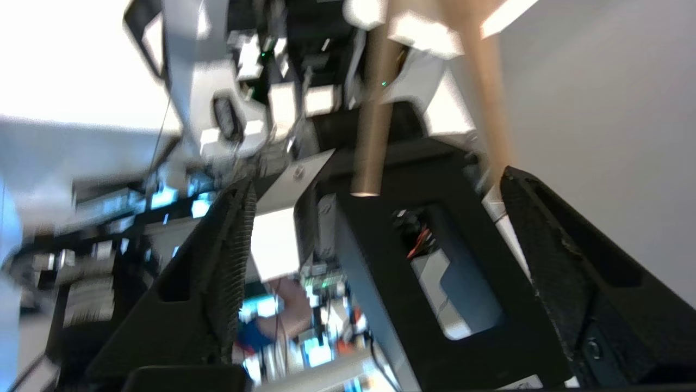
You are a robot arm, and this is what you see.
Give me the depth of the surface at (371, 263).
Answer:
Depth: 333mm.
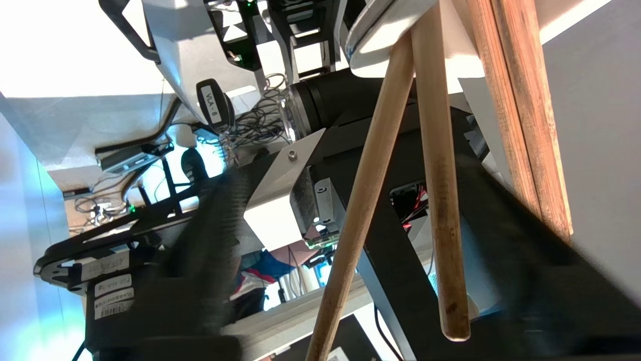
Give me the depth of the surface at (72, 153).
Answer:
Depth: 1203mm.
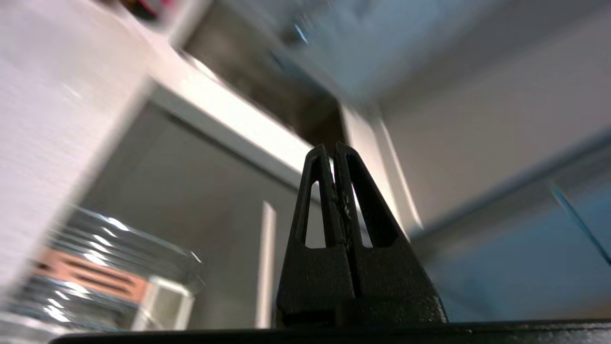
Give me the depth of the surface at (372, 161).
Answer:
Depth: 897mm.
